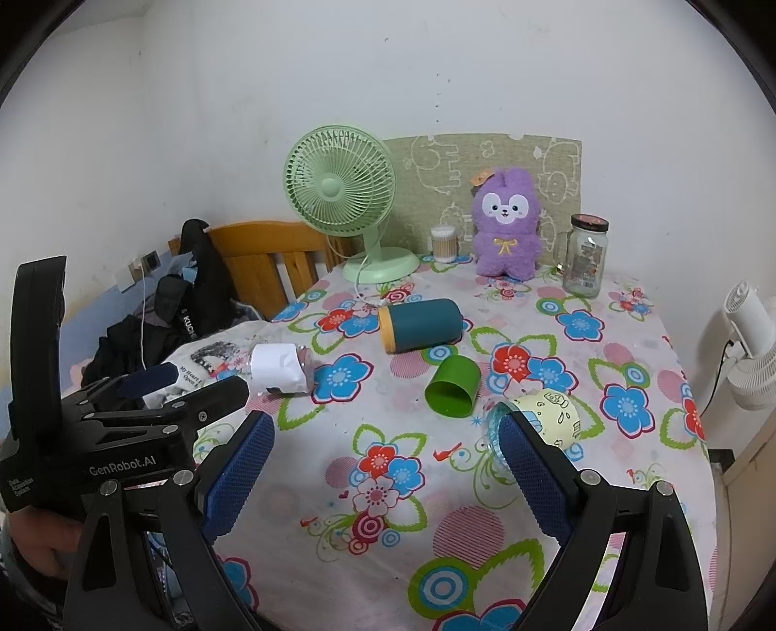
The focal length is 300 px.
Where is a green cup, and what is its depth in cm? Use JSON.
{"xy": [443, 393], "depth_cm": 32.5}
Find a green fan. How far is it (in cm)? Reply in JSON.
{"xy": [338, 174], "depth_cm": 45.4}
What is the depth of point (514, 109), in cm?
43.3
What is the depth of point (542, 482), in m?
0.076
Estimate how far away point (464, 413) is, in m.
0.304
